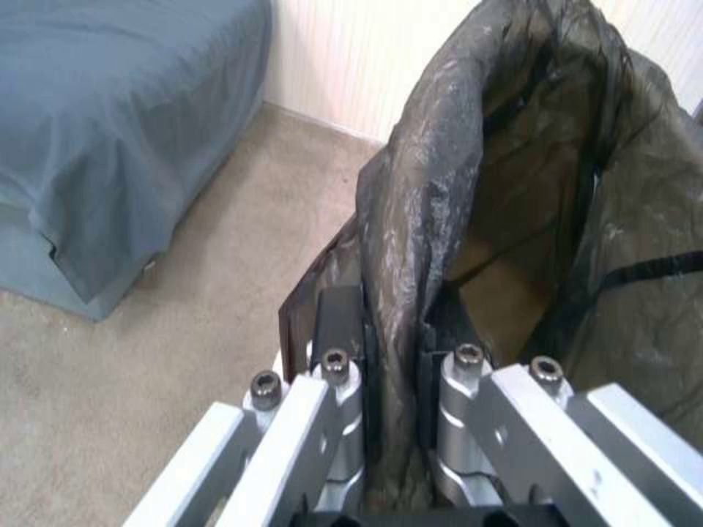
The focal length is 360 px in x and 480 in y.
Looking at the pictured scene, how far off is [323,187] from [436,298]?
3.029 ft

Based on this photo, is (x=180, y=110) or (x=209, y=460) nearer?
(x=209, y=460)

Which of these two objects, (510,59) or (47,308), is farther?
(47,308)

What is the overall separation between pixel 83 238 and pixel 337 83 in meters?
0.886

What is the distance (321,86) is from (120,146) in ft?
2.698

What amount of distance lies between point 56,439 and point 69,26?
1.463 feet

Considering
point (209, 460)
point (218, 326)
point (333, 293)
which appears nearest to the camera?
point (209, 460)

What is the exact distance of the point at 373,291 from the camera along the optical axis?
0.115 m

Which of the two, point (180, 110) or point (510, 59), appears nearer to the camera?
point (510, 59)

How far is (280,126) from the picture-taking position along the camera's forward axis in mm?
1160

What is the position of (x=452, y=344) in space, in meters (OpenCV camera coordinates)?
(0.030, 0.016, 0.105)

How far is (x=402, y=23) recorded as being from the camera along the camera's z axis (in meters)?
1.031

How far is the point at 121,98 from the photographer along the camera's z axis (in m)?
0.466

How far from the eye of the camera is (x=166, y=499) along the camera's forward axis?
6.9 cm

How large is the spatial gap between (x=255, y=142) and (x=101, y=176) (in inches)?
26.12

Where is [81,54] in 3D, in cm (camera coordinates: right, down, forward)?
(-36.6, -22.1, 48.7)

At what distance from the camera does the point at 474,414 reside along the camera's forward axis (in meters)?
0.092

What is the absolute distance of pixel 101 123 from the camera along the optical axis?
43.4cm

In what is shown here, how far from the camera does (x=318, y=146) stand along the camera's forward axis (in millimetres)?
1152

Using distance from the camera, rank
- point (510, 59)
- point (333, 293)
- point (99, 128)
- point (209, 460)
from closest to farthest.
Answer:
point (209, 460) → point (333, 293) → point (510, 59) → point (99, 128)

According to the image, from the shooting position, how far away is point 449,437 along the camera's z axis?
9.9 cm

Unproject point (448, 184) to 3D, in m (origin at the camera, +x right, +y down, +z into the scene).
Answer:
(0.033, -0.021, 0.118)

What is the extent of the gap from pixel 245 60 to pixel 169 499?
0.866 metres
